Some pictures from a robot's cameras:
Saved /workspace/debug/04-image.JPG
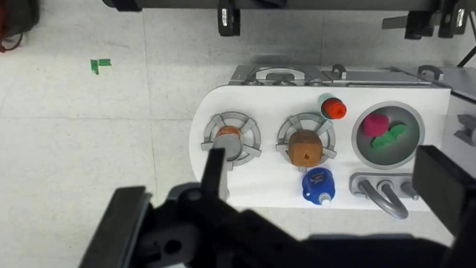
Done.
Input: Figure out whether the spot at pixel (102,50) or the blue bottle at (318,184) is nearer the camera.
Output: blue bottle at (318,184)
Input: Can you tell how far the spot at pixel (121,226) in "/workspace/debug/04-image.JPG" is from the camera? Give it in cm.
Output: 10.1
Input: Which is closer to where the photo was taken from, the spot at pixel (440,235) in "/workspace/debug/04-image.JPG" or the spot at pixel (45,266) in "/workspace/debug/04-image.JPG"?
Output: spot at pixel (440,235) in "/workspace/debug/04-image.JPG"
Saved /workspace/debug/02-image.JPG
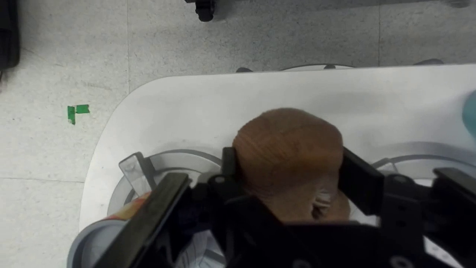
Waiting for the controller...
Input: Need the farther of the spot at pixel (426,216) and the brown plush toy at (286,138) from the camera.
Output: brown plush toy at (286,138)
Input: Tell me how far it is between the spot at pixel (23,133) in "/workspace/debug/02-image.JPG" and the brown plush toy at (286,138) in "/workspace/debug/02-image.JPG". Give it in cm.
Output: 96.2
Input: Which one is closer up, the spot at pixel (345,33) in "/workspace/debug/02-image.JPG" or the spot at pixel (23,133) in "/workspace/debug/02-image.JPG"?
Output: spot at pixel (345,33) in "/workspace/debug/02-image.JPG"
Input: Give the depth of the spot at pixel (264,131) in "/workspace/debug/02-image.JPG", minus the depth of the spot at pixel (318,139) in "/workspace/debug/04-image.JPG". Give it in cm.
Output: -59.5
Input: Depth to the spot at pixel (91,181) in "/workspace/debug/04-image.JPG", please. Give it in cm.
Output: 140.6
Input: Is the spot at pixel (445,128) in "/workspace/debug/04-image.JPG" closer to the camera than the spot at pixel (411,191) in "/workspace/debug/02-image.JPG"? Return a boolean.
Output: false
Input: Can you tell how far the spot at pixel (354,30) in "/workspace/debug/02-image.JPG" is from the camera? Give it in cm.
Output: 61.9
